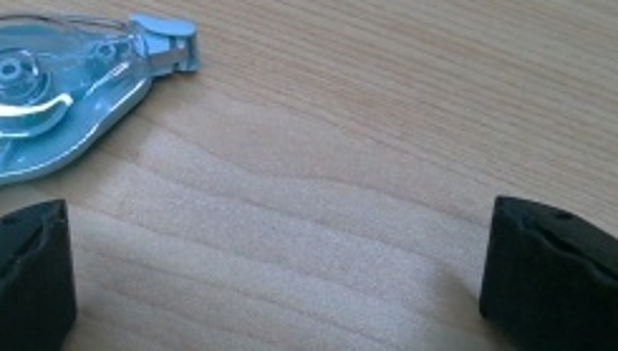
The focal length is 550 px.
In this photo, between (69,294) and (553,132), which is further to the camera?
(553,132)

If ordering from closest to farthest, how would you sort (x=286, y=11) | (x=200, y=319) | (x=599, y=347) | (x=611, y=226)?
(x=599, y=347), (x=200, y=319), (x=611, y=226), (x=286, y=11)

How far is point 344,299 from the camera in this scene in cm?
10.6

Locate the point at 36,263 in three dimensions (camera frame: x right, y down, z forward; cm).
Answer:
(-3.6, 1.2, 6.9)

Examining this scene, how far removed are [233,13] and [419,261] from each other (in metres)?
0.077

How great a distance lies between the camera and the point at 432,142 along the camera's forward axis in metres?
0.128

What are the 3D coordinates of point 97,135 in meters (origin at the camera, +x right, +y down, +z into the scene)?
(-0.046, -0.009, 0.114)

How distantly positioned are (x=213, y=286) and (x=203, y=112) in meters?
0.042

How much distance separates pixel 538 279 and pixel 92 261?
78 millimetres

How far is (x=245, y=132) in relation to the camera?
4.85 inches

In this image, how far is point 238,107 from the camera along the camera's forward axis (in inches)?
4.98

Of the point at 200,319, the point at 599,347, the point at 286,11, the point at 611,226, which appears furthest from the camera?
the point at 286,11

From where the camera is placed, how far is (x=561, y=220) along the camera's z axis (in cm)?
8.3

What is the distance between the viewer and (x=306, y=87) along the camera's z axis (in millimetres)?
132

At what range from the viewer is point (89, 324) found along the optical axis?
0.097m

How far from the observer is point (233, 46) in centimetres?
13.5

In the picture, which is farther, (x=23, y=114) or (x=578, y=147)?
(x=578, y=147)

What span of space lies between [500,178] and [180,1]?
89 mm

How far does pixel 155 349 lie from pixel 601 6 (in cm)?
14.2

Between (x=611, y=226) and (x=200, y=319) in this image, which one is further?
(x=611, y=226)

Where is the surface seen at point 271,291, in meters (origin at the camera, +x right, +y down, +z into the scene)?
(-0.008, 0.022, 0.105)

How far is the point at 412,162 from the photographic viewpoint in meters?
0.124

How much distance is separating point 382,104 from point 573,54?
5.2 centimetres
